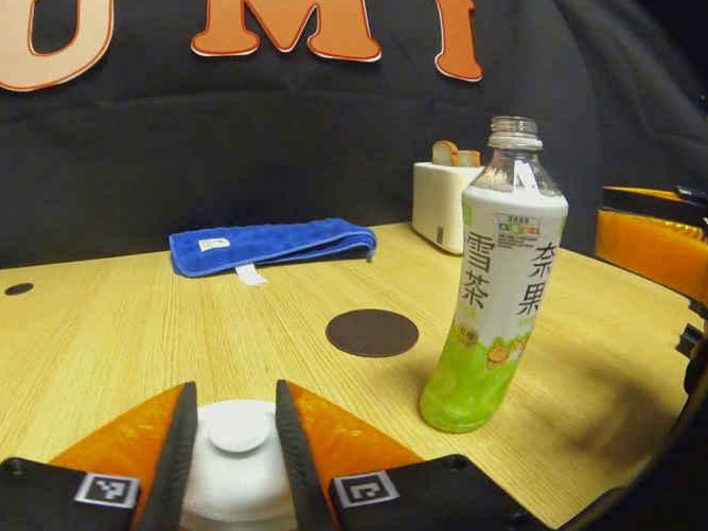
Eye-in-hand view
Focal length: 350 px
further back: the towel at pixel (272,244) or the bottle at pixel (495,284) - the towel
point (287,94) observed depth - 540 millimetres
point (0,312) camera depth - 286 millimetres
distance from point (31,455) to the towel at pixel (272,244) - 501 millimetres
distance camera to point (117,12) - 324 millimetres
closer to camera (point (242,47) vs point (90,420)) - point (90,420)
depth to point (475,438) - 207 millimetres
